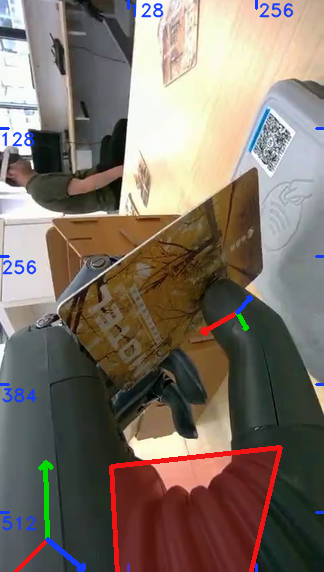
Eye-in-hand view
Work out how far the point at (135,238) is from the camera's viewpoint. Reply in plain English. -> That's 27 cm.
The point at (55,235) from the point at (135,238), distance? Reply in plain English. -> Around 8 cm, point to point.
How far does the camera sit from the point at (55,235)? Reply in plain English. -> About 27 cm.
